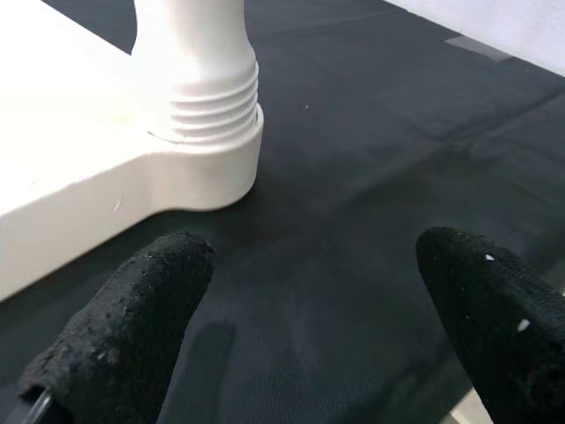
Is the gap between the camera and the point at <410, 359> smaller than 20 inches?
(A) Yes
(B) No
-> A
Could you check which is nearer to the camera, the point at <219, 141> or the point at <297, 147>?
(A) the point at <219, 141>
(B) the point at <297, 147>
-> A
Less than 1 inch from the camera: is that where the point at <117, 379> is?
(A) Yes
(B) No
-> B
